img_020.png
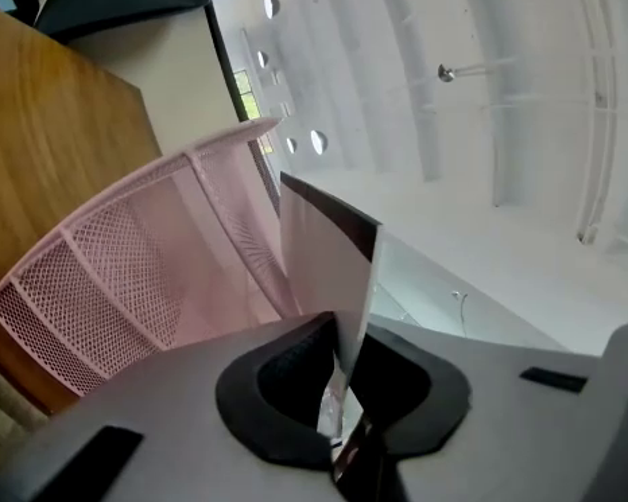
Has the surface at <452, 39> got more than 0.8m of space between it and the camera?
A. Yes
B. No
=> A.
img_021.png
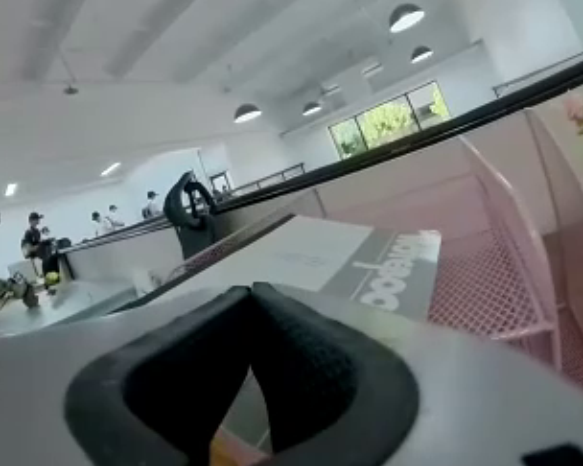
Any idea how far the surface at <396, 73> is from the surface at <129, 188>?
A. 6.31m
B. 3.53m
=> A.
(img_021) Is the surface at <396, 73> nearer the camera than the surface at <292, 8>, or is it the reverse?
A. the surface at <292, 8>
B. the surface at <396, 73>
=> A.
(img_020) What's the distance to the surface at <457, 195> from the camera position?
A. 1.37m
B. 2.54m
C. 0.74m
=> B.
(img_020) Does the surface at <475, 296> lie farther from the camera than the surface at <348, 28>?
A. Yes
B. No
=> B.
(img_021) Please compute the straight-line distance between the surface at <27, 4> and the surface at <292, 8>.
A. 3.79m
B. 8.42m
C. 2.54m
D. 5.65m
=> A.
